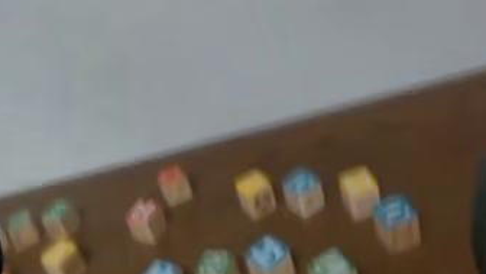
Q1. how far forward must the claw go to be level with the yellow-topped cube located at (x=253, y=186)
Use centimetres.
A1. ~34.1 cm.

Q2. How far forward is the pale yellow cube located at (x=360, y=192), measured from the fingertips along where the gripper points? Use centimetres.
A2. ~29.7 cm.

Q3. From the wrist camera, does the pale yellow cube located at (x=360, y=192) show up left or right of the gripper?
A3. Right.

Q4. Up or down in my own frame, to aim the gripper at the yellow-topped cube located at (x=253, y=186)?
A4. Down.

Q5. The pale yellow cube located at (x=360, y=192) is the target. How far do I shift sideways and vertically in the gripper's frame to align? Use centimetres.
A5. Right by 13.3 cm, down by 22.3 cm.

